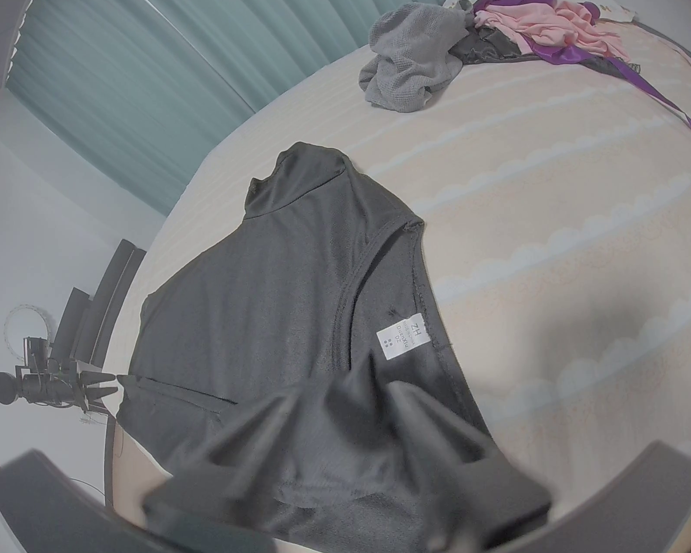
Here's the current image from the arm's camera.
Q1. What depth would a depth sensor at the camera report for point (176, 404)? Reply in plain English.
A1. Maybe 21.3 cm.

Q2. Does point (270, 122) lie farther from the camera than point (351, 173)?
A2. yes

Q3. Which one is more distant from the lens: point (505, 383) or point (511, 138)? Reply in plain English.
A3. That would be point (511, 138).

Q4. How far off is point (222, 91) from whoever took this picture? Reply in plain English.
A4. Estimated at 110.3 cm.

